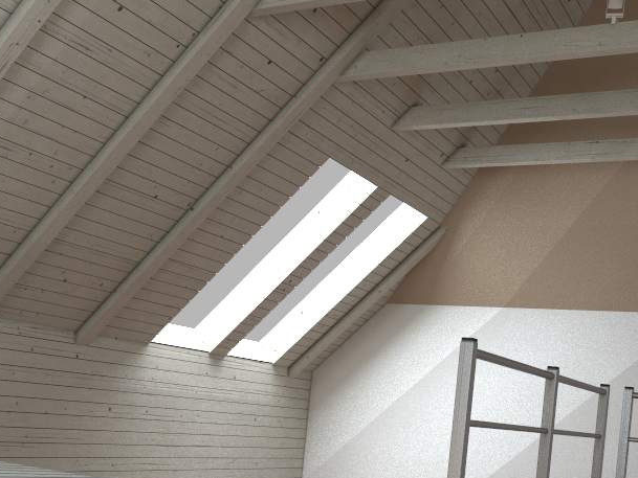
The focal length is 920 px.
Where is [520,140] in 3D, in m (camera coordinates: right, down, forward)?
(1.01, -0.48, 4.78)

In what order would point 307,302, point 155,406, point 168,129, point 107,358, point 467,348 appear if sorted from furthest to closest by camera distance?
point 307,302
point 155,406
point 107,358
point 168,129
point 467,348

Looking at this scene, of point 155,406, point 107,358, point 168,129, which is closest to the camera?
point 168,129

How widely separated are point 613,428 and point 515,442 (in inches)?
20.8

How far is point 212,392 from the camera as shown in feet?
15.7

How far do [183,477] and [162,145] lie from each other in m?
1.93

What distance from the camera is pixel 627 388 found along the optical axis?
350cm

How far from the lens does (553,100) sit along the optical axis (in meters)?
3.83

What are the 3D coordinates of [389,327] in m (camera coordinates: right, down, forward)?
(0.42, 0.53, 5.53)

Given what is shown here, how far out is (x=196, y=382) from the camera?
4.66 metres

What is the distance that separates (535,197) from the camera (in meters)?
4.87

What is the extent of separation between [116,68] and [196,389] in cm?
210

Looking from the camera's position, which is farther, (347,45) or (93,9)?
(347,45)

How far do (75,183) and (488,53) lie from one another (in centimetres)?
150

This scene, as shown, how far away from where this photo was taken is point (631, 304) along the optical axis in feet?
16.0

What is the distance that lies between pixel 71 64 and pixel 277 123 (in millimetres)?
945

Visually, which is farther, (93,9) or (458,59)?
(458,59)

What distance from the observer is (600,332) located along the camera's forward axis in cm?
494

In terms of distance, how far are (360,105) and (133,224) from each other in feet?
3.46

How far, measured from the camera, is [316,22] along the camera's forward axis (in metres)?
3.40

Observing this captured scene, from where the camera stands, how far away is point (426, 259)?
5.32m

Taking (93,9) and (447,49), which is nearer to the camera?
(93,9)

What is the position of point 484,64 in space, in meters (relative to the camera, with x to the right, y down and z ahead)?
(0.57, -0.60, 3.37)
